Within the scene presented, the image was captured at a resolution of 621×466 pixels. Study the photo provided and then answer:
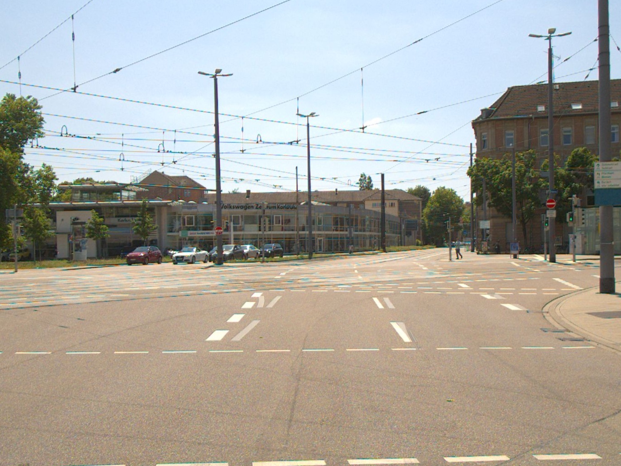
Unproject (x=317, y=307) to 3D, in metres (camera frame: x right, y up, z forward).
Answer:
(0.18, -1.76, 18.26)

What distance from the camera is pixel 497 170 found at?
8002cm

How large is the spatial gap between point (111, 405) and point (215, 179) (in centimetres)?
4839

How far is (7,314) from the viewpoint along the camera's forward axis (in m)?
16.6

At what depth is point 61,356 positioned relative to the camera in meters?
10.5

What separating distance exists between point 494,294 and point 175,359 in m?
14.2

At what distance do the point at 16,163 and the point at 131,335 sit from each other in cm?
6507

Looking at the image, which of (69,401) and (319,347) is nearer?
(69,401)

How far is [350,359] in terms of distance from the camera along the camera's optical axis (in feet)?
33.6

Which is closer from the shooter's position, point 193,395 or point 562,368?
point 193,395

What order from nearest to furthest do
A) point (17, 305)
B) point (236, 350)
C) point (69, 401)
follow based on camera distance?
1. point (69, 401)
2. point (236, 350)
3. point (17, 305)

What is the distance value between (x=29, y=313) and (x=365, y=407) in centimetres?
1186

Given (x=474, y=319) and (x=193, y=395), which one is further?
(x=474, y=319)

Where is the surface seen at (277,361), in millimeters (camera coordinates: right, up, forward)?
(-454, -1677, 9998)

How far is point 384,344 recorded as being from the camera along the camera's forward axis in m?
11.8

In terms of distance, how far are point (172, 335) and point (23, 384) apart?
498cm

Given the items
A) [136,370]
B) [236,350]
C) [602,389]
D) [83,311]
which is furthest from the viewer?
[83,311]

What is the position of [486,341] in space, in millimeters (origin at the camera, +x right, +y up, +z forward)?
(2940, -1719, 12233)

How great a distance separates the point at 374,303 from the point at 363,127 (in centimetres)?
1098

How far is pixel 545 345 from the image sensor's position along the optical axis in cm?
1176

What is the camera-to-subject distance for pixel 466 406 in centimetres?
714

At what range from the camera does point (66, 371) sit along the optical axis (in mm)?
9175

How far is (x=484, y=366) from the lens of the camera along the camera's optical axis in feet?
31.7
